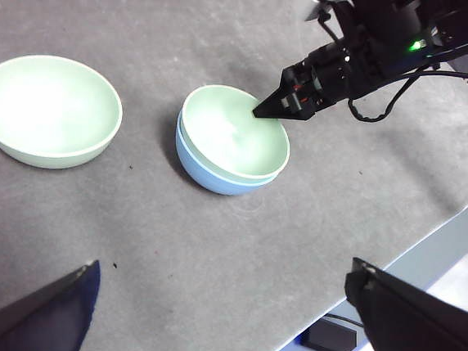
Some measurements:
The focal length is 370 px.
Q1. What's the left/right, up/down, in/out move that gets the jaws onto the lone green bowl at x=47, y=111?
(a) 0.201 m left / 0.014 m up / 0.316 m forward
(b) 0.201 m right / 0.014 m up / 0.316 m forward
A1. a

